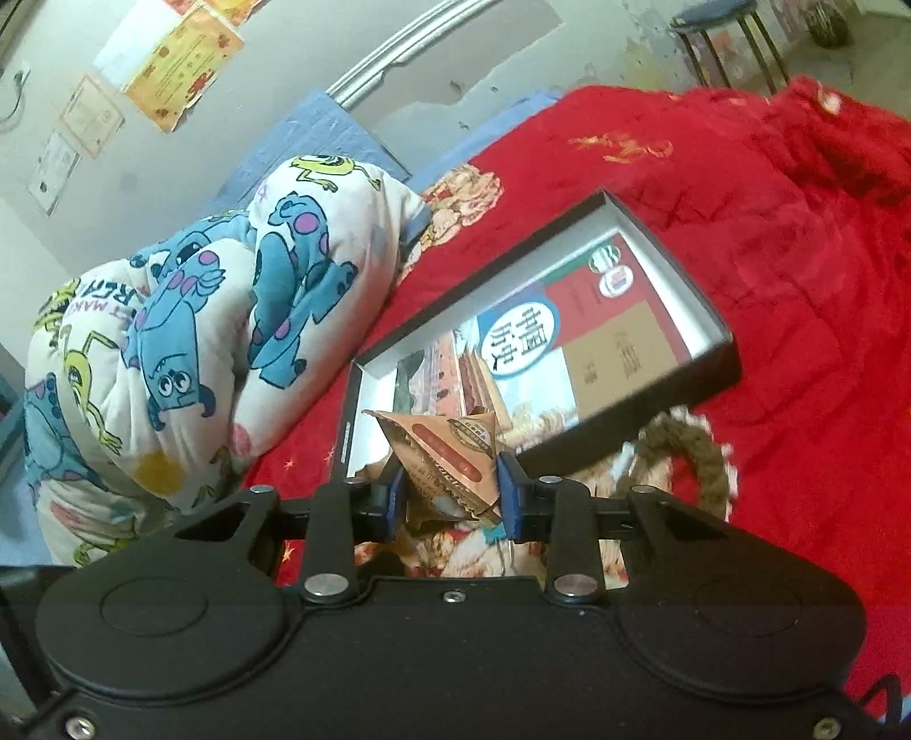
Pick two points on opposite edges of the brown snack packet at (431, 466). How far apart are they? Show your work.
Actual size ≈ 2.9 cm
Edge pixels: (431, 508), (433, 416)
Apparent size = sqrt((433 - 431)^2 + (508 - 416)^2) = 92 px
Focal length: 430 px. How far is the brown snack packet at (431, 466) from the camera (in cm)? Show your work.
Distance from the camera = focal length * actual size / apparent size = 430 * 2.9 / 92 = 13.6 cm
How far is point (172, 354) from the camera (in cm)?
50.4
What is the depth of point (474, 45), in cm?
101.0
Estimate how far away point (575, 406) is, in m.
0.272
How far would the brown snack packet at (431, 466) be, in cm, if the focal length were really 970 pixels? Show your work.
Distance from the camera = focal length * actual size / apparent size = 970 * 2.9 / 92 = 30.6 cm
